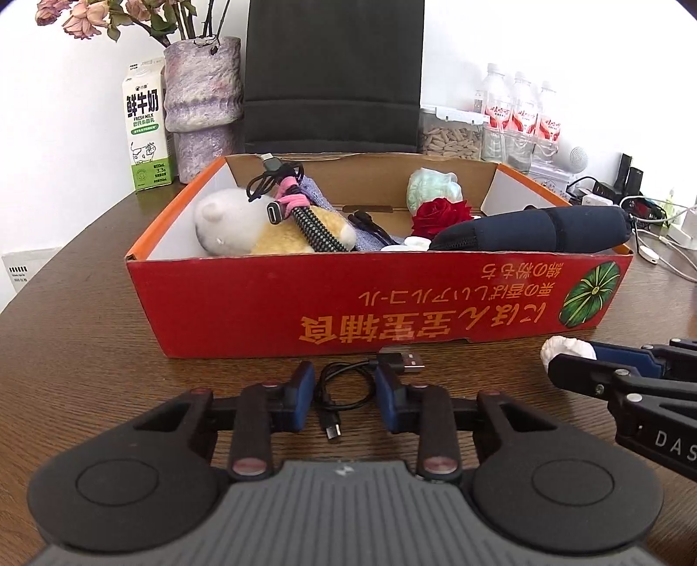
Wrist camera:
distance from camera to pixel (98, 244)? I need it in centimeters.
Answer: ~30.9 cm
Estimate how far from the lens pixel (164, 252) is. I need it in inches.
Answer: ~6.6 in
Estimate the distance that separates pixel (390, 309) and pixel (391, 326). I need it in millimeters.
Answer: ~13 mm
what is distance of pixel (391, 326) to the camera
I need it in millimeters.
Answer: ~175 mm
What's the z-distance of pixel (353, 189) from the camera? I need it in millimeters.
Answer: ~358 mm
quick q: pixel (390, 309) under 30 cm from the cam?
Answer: Yes
